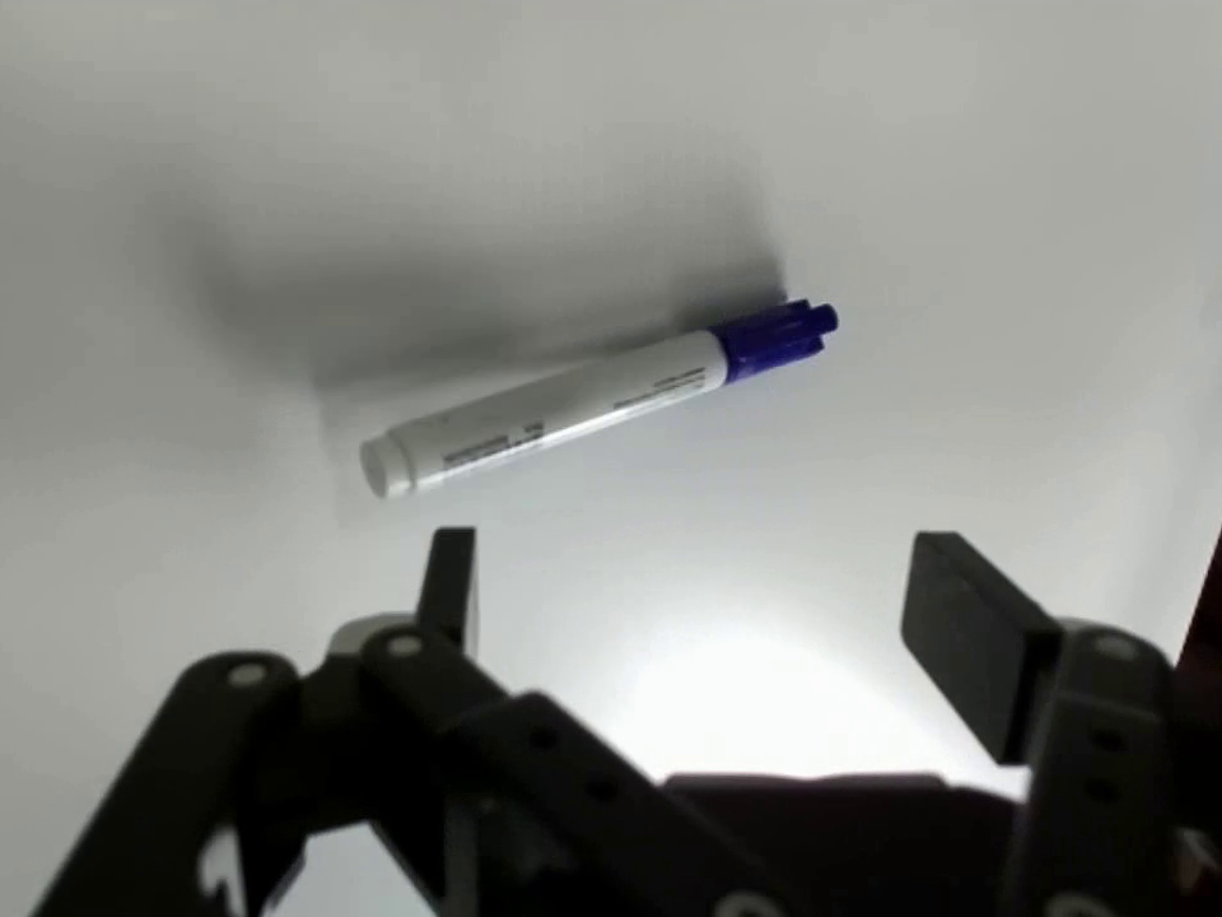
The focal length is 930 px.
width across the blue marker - 1.5 cm
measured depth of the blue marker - 20.4 cm
